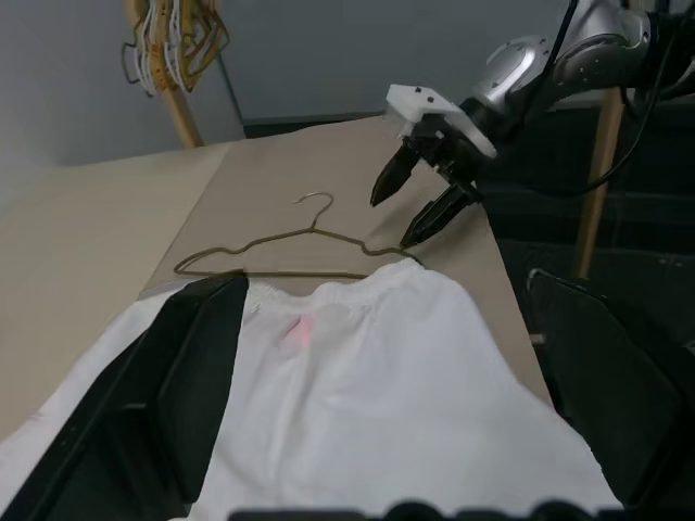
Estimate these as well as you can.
Input: am i right that the shorts at (358, 402) is further from camera than pixel (133, 246)
A. No
B. Yes
Output: A. No
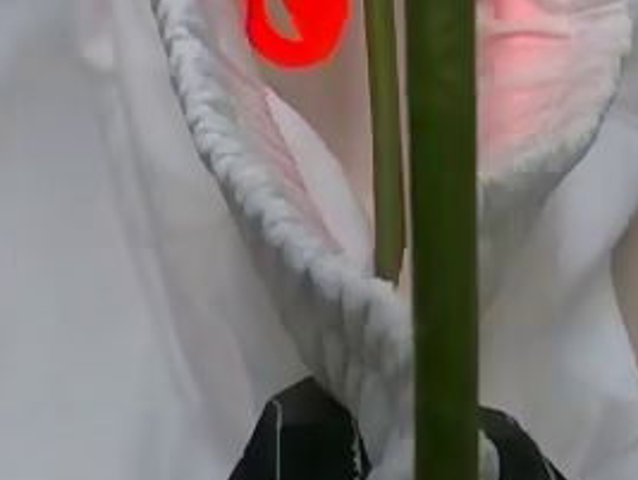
Input: am i right that pixel (326, 435) is further from camera than pixel (197, 39)
A. Yes
B. No
Output: B. No
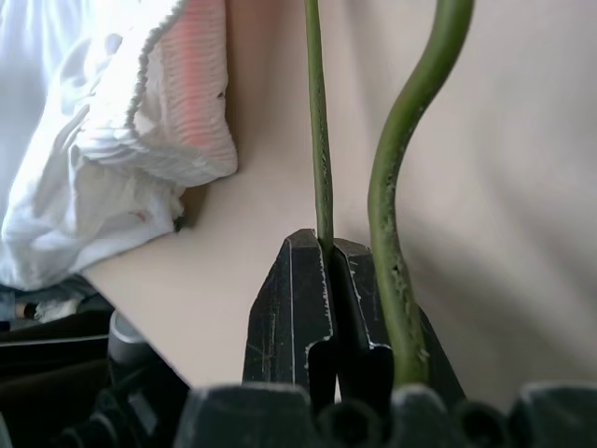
Input: am i right that pixel (315, 132) is further from camera than pixel (116, 177)
A. Yes
B. No
Output: B. No
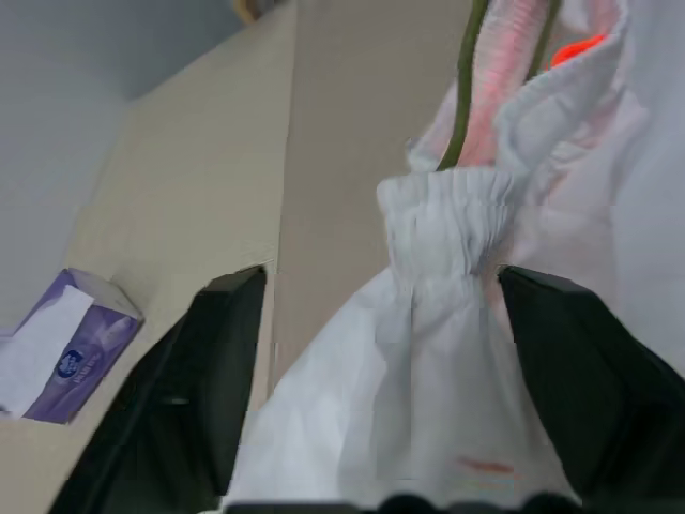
Input: am i right that pixel (283, 114) is further from camera than pixel (600, 371)
A. No
B. Yes
Output: B. Yes
